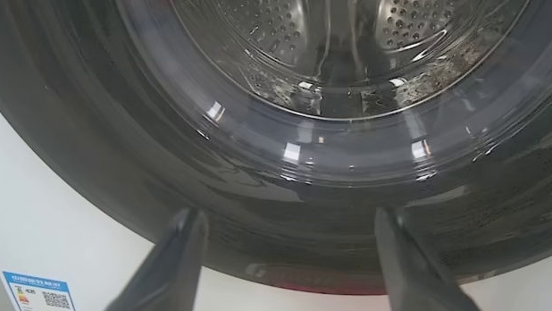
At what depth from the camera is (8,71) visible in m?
0.272

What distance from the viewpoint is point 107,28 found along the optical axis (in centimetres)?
27.9

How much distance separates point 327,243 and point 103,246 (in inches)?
8.54

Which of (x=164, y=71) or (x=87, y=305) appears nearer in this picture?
(x=164, y=71)

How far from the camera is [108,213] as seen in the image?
13.28 inches

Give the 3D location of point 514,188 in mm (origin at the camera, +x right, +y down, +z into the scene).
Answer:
(170, 24, 305)

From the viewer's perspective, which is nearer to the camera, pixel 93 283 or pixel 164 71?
pixel 164 71

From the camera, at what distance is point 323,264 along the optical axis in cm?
35.1

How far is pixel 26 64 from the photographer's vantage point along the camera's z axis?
10.63 inches

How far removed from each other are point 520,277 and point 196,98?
0.329 m

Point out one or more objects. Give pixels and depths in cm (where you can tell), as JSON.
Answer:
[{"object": "blue sticker", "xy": [45, 301], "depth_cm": 49.4}, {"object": "steel drum", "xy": [344, 15]}]

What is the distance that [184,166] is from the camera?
323mm

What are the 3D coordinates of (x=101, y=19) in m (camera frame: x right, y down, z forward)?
(-0.109, -0.085, 0.274)

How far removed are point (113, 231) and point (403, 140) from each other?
26.7 cm

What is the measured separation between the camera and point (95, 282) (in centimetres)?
45.8

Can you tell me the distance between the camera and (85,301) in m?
0.482

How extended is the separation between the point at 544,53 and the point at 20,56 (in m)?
0.334
